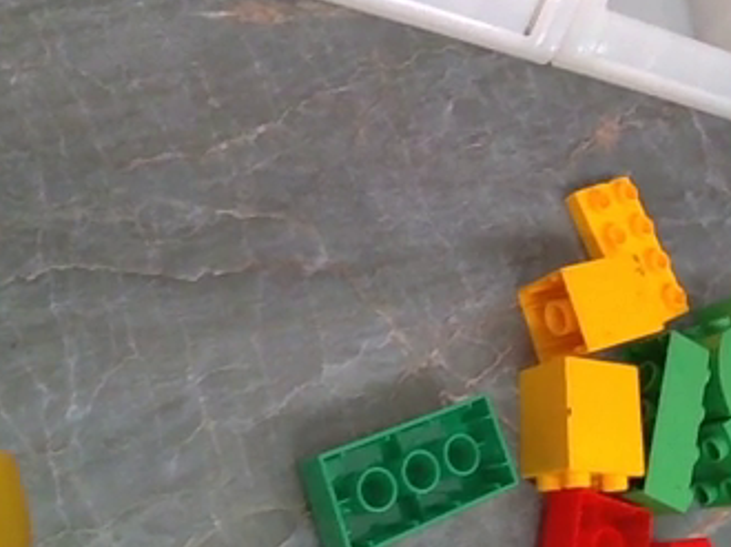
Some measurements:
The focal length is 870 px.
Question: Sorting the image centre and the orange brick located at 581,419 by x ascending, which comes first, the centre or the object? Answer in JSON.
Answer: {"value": "the centre"}

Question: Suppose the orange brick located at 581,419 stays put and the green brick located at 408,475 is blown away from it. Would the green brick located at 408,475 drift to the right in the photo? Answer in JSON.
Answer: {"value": "no"}

